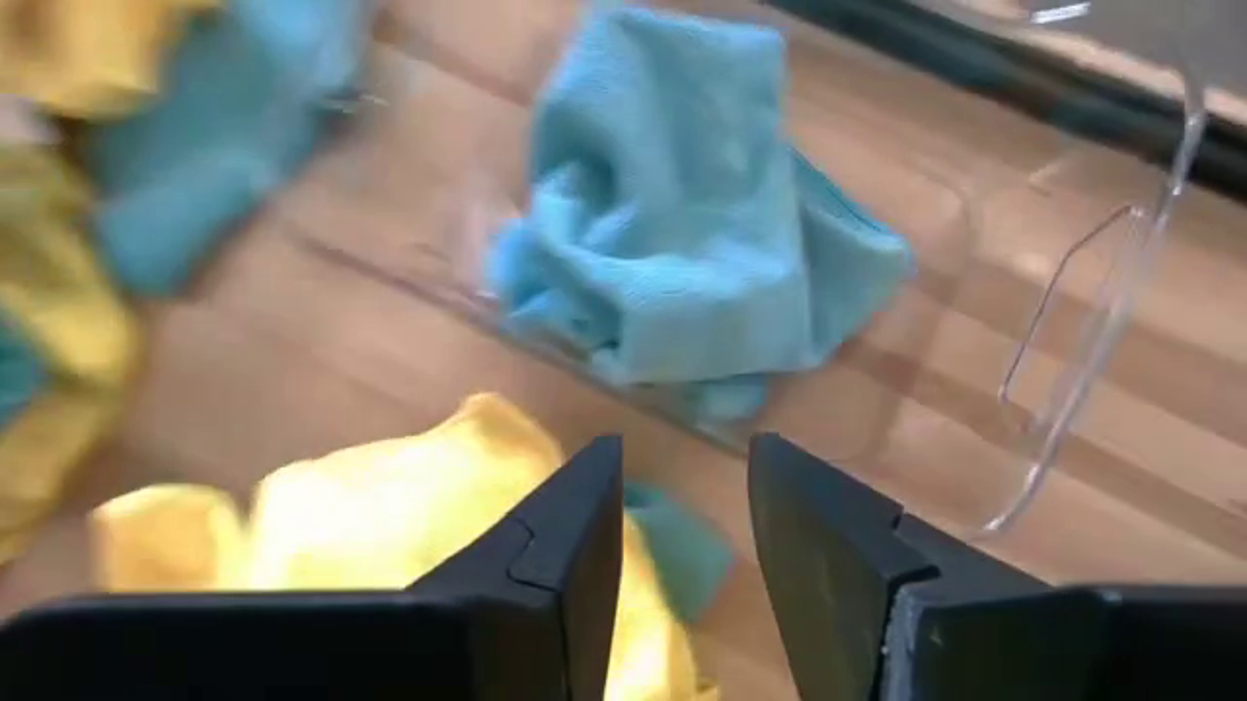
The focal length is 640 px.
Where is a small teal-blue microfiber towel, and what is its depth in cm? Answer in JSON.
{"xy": [694, 261], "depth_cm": 22.9}
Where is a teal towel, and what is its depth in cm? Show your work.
Location: (188, 162)
Edges: (167, 68), (283, 178)
Span in pixels = √((283 − 167)² + (178 − 68)²) = 160 px
Actual span ≈ 7.5 cm
Distance from the camera = focal length × actual span ÷ span in pixels = 640 × 7.5 ÷ 160 = 30.0 cm
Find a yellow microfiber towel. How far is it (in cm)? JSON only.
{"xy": [371, 513], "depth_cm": 23.2}
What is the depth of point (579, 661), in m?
0.066
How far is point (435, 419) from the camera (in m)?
0.299
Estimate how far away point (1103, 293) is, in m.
0.278
